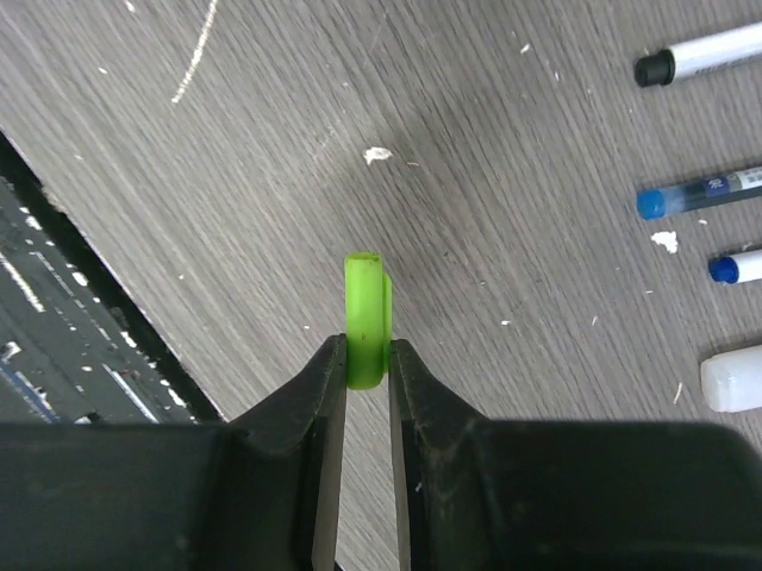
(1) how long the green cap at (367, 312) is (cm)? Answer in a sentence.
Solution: In real life, the green cap at (367, 312) is about 4.1 centimeters long.
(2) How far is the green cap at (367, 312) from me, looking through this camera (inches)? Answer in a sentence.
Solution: From the viewpoint of this photo, the green cap at (367, 312) is 5.3 inches away.
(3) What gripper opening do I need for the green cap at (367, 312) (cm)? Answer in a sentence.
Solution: To grasp the green cap at (367, 312), the gripper must open about 1.3 centimeters.
